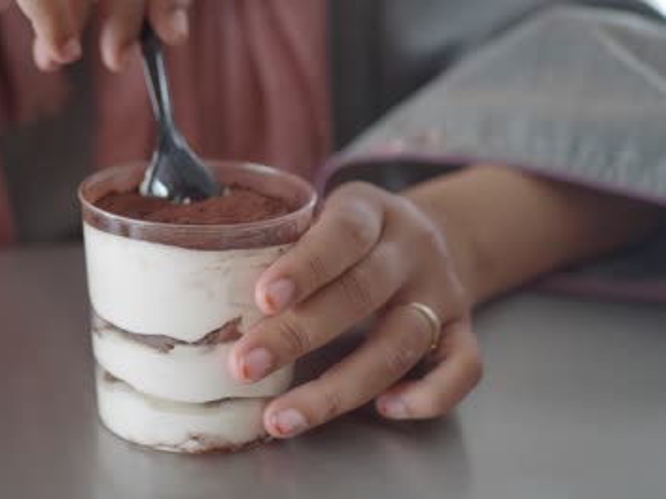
**Question:** How much more remote from the camera is the spot at (517, 348) than the spot at (129, 314) in mm? Return JSON.
**Answer:** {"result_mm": 92}

**Question:** Length of the straight line joining the tiramisu dessert at (182, 303) and the spot at (273, 343) in mm? Return JSON.
**Answer:** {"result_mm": 31}

**Question:** camera to the tiramisu dessert at (182, 303) distance pls
Measure in mm. Return JSON.
**Answer:** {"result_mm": 497}

**Question:** The spot at (517, 348) is how far from the spot at (129, 314) in mm? Return JSON.
**Answer:** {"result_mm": 164}

